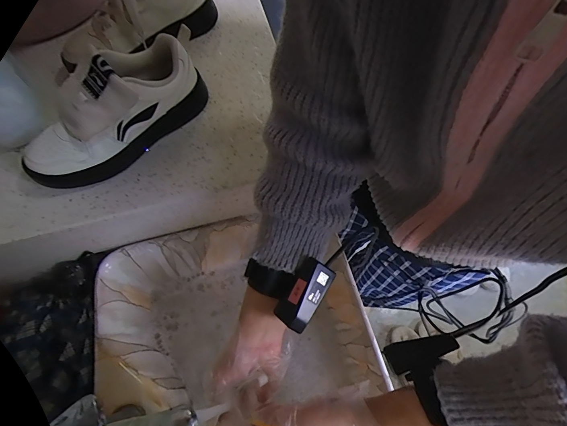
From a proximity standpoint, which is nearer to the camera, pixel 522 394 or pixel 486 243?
pixel 522 394

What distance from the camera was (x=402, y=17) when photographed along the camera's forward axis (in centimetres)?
19.8

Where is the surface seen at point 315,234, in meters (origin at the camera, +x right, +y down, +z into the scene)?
(0.035, 0.023, 0.337)

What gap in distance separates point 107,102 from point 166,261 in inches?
10.15

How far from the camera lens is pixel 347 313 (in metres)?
0.453

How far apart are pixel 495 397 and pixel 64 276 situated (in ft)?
1.782

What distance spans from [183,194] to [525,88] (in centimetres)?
36.7

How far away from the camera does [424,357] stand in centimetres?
31.3

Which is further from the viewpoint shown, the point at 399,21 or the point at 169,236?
the point at 169,236

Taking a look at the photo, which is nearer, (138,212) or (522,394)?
(522,394)

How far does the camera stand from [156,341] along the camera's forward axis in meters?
0.500

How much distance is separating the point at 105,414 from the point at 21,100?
1.405ft

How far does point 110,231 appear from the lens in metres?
0.438

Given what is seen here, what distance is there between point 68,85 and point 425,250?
0.473 metres

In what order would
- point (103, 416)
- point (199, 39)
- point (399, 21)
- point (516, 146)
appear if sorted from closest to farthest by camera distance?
1. point (399, 21)
2. point (516, 146)
3. point (103, 416)
4. point (199, 39)

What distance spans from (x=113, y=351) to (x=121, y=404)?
2.65 inches

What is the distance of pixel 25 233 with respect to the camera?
400 mm

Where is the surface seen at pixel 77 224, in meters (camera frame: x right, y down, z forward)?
(-0.267, 0.015, 0.407)

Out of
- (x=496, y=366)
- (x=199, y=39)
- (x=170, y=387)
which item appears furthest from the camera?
(x=199, y=39)

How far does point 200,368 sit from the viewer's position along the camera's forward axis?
47.9cm

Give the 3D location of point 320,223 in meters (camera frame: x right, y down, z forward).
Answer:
(0.037, 0.011, 0.317)

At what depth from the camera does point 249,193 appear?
0.448 meters

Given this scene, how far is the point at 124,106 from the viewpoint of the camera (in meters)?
0.379
